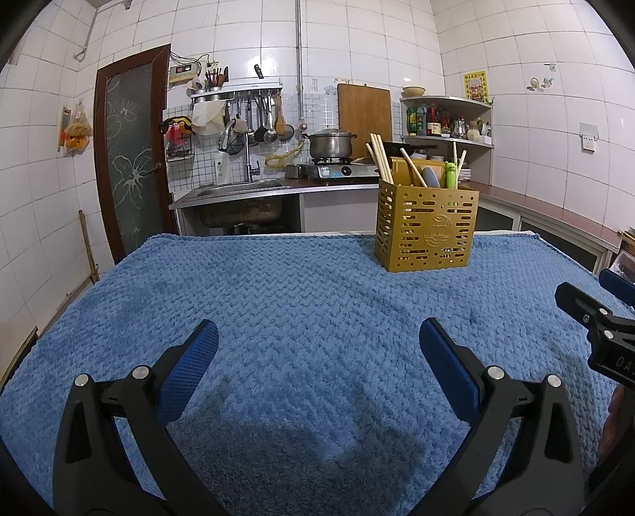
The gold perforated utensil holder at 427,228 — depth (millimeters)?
Close to 329 millimeters.
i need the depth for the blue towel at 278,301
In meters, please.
Approximately 0.292 meters.
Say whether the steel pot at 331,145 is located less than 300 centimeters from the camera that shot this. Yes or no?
Yes.
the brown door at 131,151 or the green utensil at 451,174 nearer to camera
Going with the green utensil.
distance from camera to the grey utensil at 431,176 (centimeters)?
The depth is 34.9 centimeters.
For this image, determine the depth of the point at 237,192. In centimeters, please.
The point at 237,192 sits about 104.5 centimeters away.
